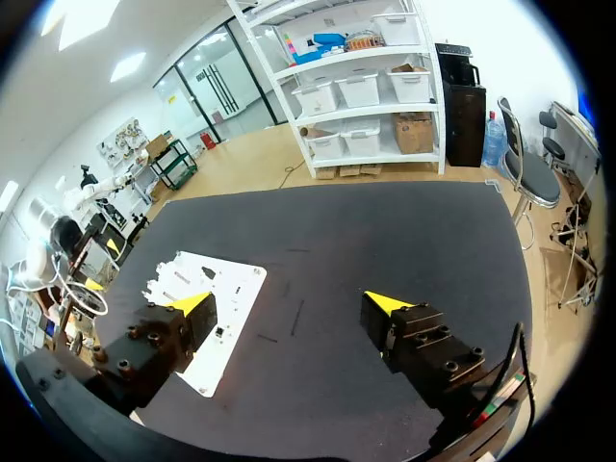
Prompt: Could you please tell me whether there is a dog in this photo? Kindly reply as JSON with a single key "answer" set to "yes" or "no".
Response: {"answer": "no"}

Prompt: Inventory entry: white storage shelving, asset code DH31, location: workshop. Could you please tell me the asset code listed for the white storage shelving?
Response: The asset code is DH31.

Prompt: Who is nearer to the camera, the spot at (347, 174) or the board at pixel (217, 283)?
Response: The board at pixel (217, 283).

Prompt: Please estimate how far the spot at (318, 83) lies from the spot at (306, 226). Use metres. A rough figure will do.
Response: 1.34 meters.

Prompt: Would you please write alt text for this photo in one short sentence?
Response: A wide-angle view past two black gripper jaws with yellow tips, showing a white board on a dark surface and white shelves behind.

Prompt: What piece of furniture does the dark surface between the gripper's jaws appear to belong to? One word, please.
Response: Table

